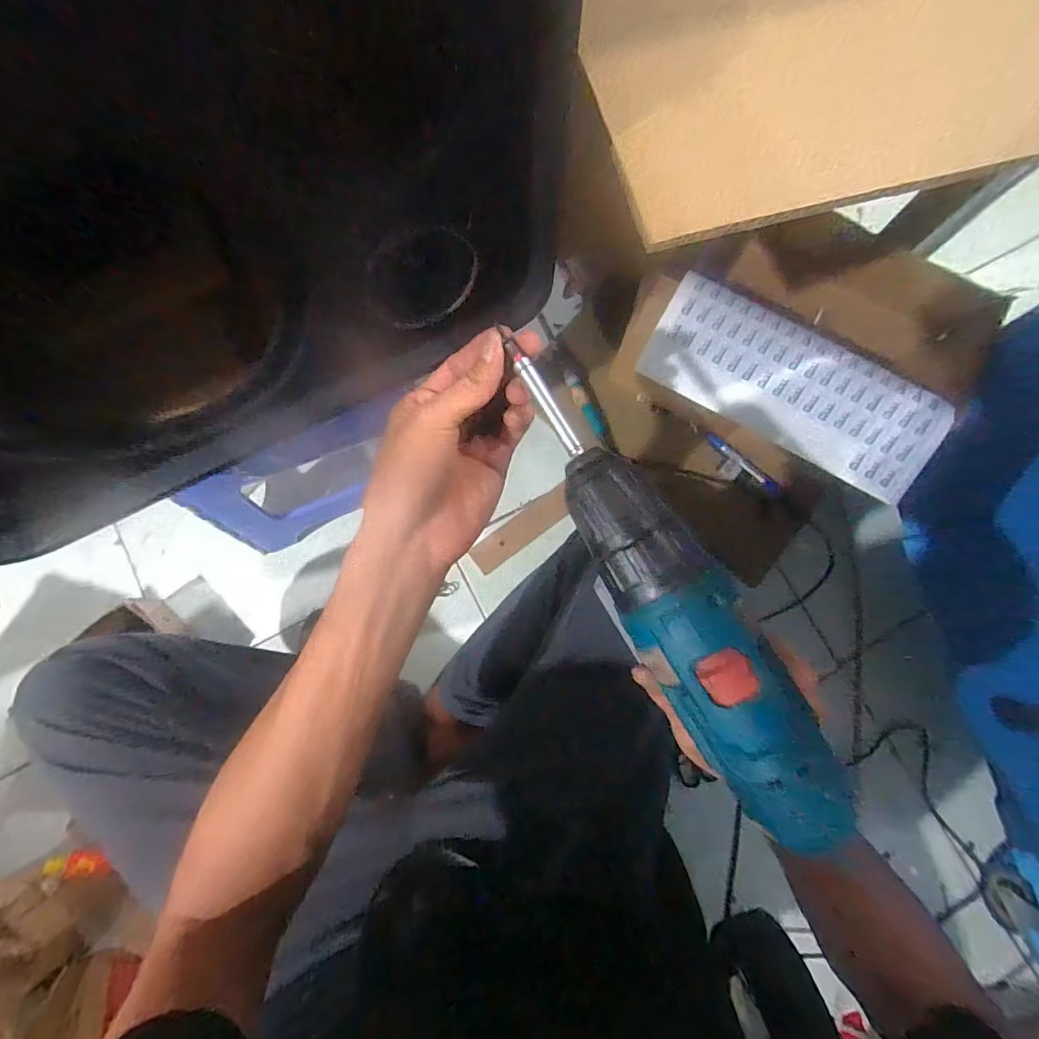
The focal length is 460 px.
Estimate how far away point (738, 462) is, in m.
0.571
